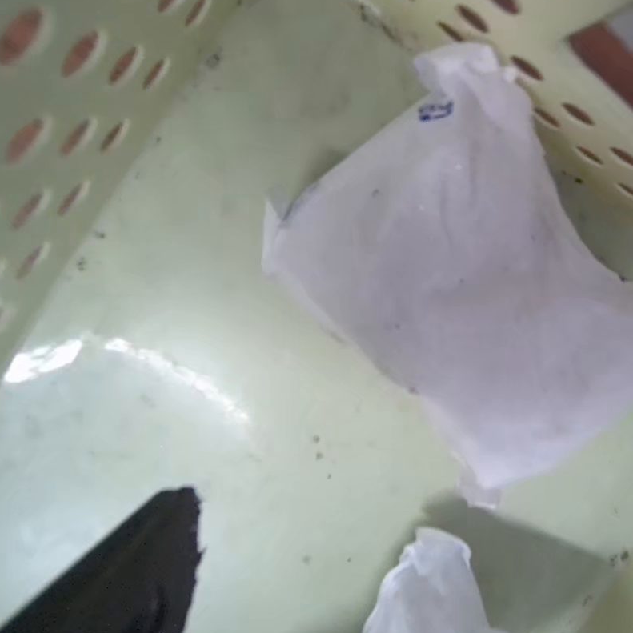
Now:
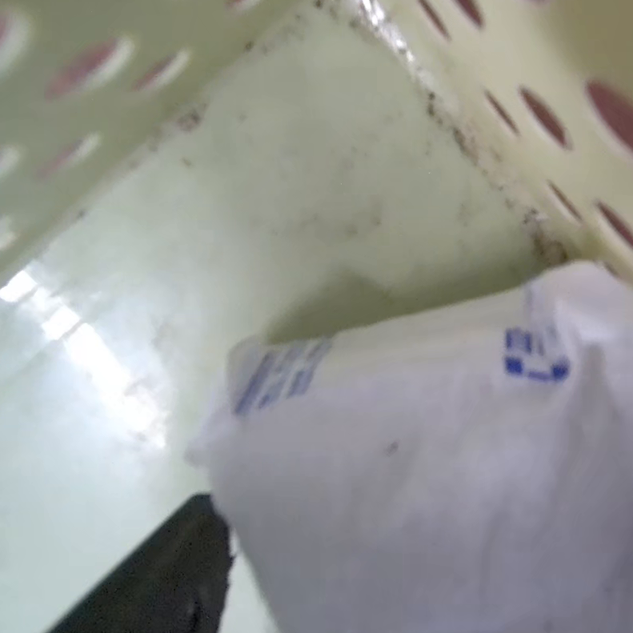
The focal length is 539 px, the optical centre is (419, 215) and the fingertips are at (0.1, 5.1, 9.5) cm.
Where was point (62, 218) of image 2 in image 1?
[143, 148]
